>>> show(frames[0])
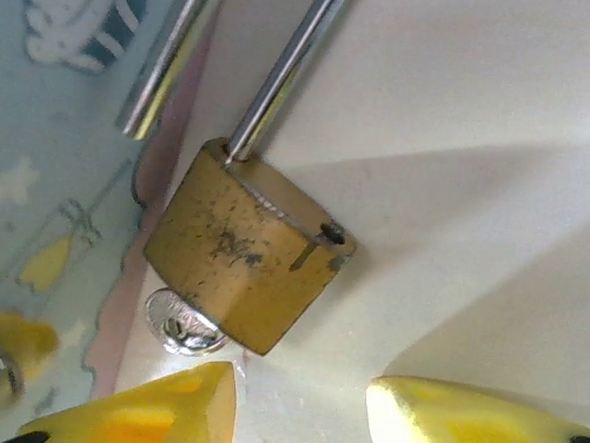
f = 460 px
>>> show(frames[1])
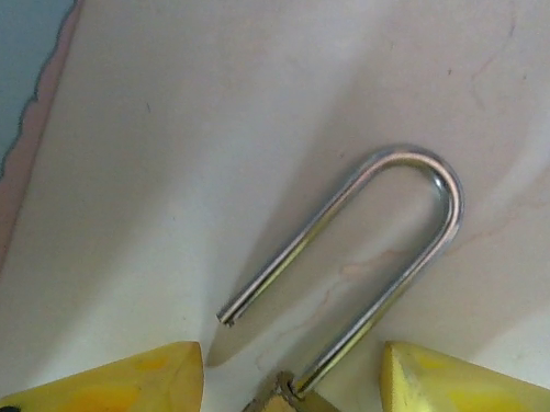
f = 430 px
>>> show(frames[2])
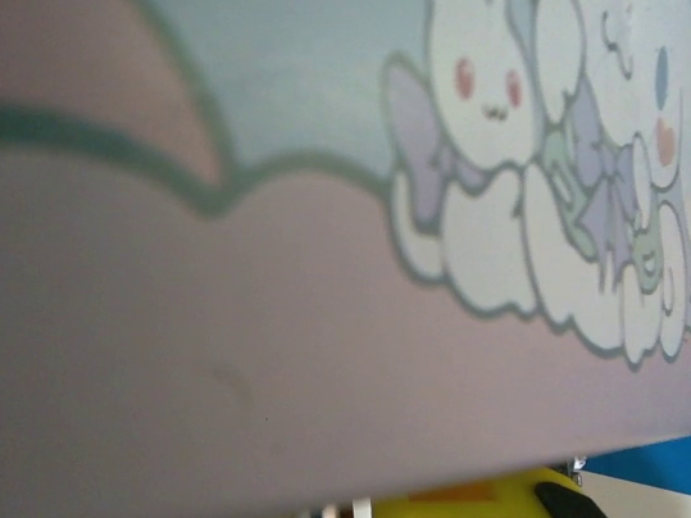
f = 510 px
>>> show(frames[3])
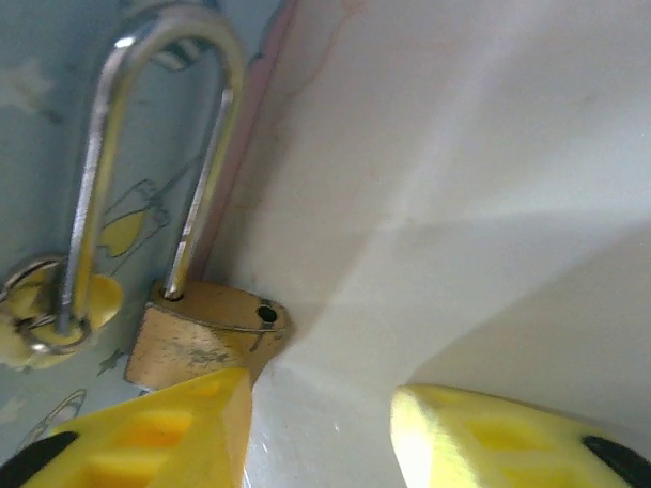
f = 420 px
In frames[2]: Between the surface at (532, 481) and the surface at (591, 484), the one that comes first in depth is the surface at (532, 481).
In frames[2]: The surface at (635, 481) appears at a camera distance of 509 mm.
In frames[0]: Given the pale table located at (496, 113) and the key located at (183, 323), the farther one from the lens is the key.
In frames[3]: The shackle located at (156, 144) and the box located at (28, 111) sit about 19 mm from each other.
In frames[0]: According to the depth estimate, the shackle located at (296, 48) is 70 mm from the camera.
